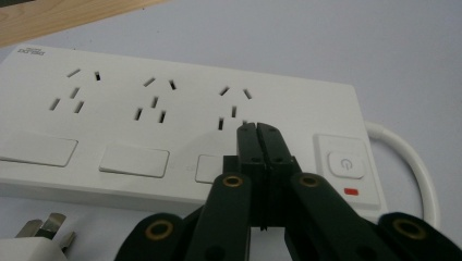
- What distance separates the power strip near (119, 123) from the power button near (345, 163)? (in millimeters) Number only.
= 117
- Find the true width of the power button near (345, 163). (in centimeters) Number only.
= 1.8
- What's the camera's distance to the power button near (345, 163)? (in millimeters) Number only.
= 119
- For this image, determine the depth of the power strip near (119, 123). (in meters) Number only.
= 0.120
